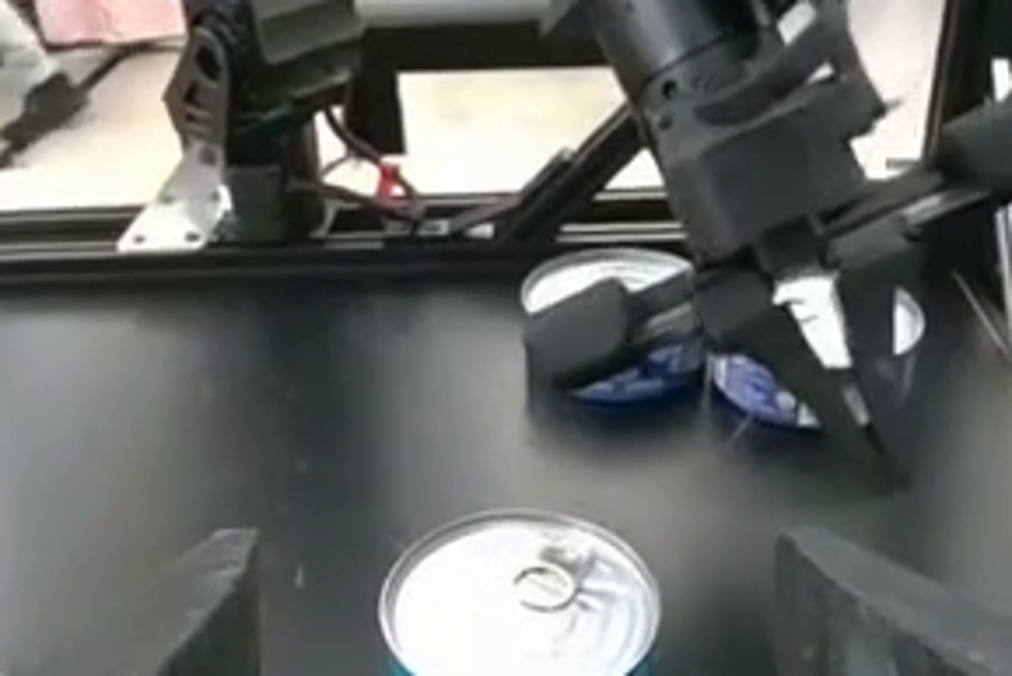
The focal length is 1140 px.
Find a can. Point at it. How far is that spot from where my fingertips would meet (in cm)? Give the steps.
Where the fingertips would meet: pixel (524, 577), depth ~ 11.0 cm
Can: pixel (523, 593), depth ~ 35.6 cm
Ahead = object depth - fingertip depth = 35.6 - 11.0 = 24.6 cm
Right of the fingertips ~ 2.2 cm
Down from the fingertips ~ 4.8 cm
Total distance = sqrt(ahead**2 + right**2 + down**2) = sqrt(24.6**2 + 2.2**2 + 4.8**2) = 25.2 cm
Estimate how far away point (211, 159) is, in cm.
62.7
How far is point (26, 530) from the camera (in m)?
0.46
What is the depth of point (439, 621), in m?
0.35
